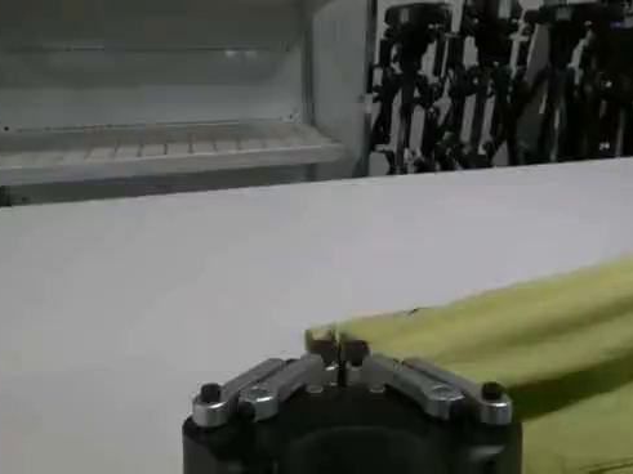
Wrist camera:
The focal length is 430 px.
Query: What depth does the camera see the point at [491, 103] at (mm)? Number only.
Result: 1414
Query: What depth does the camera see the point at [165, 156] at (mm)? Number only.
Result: 942
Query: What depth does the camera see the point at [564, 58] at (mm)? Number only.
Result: 1316
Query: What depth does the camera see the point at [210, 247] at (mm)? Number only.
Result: 407
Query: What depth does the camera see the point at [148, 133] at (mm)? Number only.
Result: 1135
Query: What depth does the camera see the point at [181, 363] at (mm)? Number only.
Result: 260
